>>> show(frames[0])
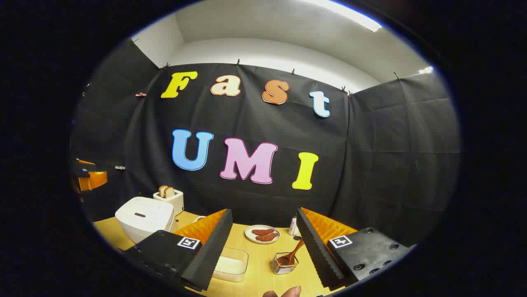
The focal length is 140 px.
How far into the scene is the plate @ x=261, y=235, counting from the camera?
It's roughly 60.0 centimetres from the lens.
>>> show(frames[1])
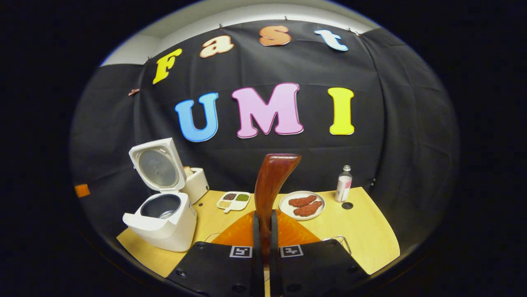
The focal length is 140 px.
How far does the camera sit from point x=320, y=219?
41.1 centimetres from the camera.
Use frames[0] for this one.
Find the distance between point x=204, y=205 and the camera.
81.0 centimetres.
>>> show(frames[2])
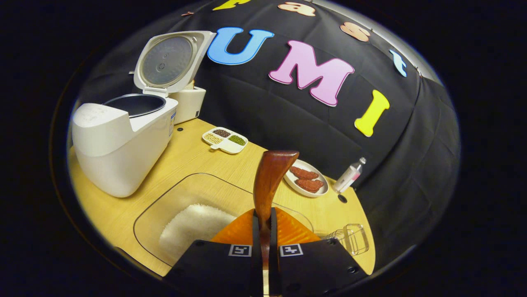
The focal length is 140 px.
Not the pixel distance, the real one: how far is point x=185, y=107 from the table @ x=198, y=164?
29.1 centimetres or so.
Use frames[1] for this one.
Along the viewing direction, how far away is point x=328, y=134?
Point x=328, y=134 sits about 65.0 centimetres away.
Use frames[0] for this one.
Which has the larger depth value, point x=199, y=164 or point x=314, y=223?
Looks like point x=199, y=164.
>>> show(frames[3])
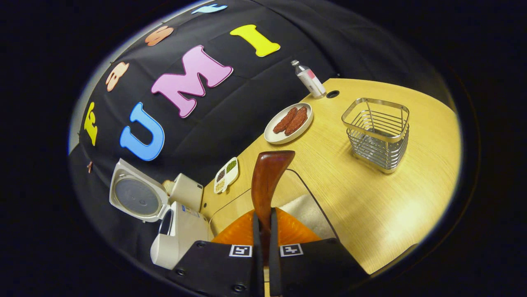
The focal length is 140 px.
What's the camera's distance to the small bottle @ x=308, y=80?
Maybe 38.2 centimetres.
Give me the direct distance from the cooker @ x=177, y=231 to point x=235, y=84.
I get 67.6 centimetres.
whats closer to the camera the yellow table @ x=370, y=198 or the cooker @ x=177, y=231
The yellow table is closest.
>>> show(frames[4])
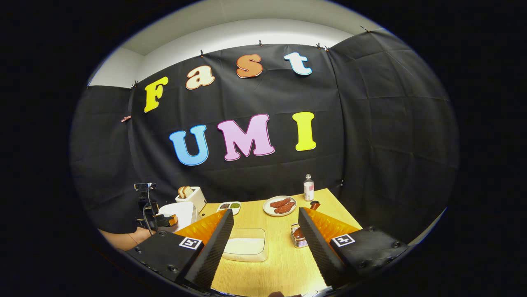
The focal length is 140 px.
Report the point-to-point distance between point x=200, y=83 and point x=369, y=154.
Best guess: 135.6 centimetres.
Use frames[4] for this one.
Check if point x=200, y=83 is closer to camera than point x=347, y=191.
Yes.
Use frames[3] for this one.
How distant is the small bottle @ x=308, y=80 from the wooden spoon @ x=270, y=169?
Straight line: 43.8 centimetres.
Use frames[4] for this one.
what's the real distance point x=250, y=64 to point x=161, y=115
Just about 80.8 centimetres.
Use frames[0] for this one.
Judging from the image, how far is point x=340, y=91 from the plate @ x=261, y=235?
About 152.3 centimetres apart.
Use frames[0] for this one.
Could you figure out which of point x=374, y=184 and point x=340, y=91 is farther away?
Point x=340, y=91 is more distant.
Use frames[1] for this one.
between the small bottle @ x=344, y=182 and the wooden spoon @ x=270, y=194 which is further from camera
That would be the small bottle.
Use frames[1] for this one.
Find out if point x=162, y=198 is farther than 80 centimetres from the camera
No.
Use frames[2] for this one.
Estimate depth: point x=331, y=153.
Roughly 66.5 centimetres from the viewpoint.
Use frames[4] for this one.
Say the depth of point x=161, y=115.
Looks like 75.1 centimetres.
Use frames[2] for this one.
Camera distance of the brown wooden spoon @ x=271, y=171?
Depth: 10.0 centimetres.
